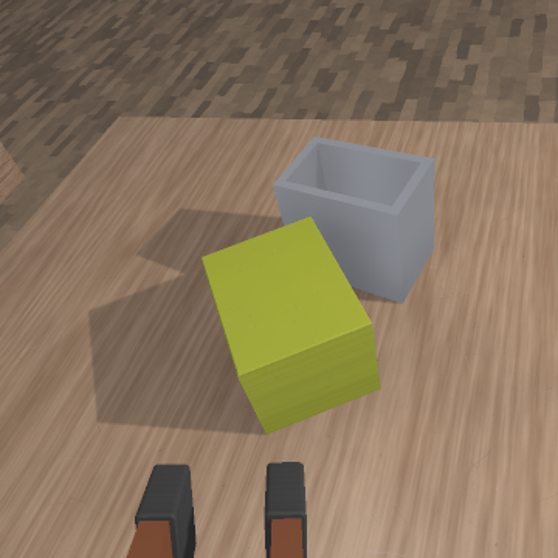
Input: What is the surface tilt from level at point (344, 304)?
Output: 0°
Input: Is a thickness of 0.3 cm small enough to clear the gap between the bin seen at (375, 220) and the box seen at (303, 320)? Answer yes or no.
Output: yes
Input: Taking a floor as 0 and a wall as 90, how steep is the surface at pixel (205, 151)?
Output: 0°
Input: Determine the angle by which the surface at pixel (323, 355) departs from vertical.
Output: 0°
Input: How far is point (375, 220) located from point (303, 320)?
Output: 8.5 cm
